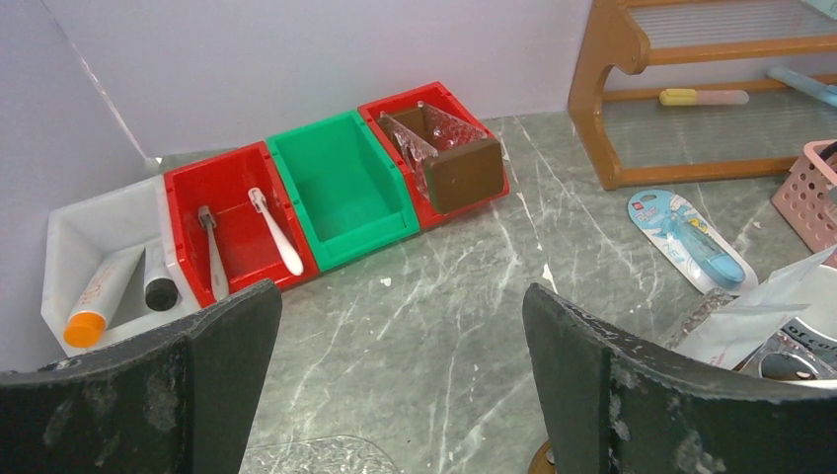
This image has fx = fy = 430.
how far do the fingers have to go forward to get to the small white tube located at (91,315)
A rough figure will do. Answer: 11cm
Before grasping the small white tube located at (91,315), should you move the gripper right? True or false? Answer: False
